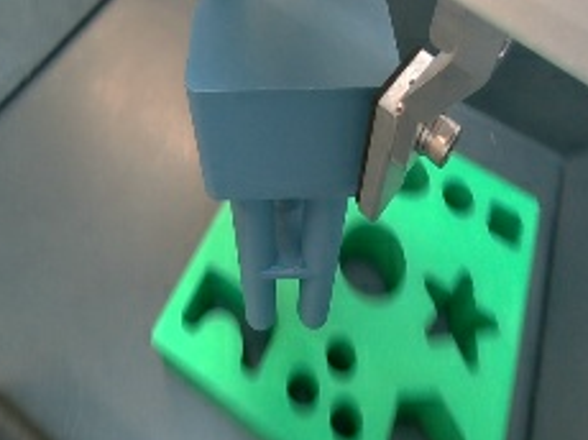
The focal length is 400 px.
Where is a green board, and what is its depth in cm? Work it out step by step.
Location: (400, 405)
Edges: (169, 304), (517, 357)
Apparent size = √((517 - 169)² + (357 - 304)²) = 352 px
Physical size ≈ 25.2 cm
Depth = focal length × physical size / apparent size = 400 × 25.2 / 352 = 28.6 cm
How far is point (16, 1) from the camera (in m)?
0.427
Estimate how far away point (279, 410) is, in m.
0.261
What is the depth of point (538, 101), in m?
0.411
